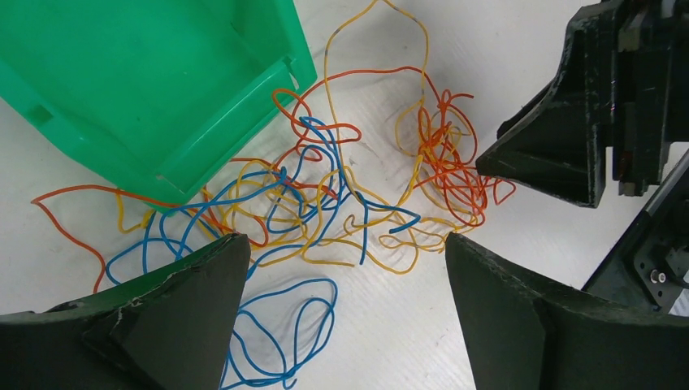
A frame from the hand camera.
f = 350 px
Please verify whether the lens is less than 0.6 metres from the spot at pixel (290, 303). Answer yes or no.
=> yes
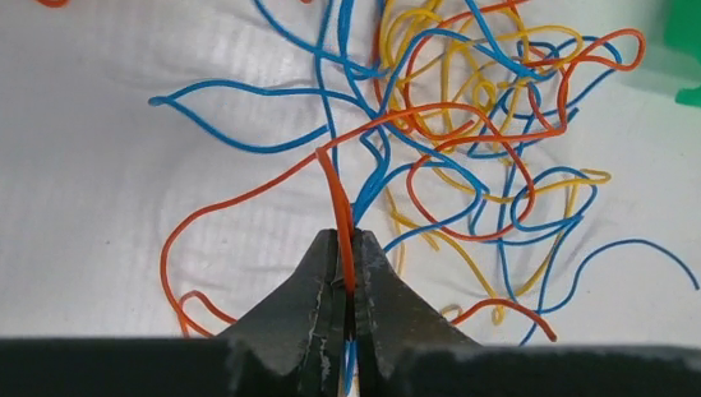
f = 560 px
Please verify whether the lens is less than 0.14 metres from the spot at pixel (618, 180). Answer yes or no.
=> no
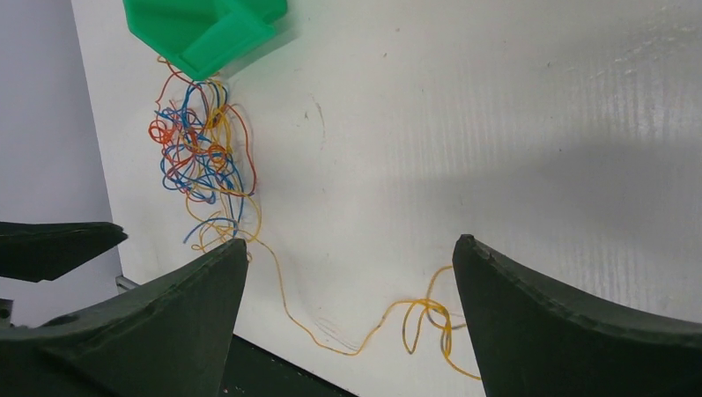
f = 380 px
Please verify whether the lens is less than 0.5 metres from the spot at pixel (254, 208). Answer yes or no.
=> yes
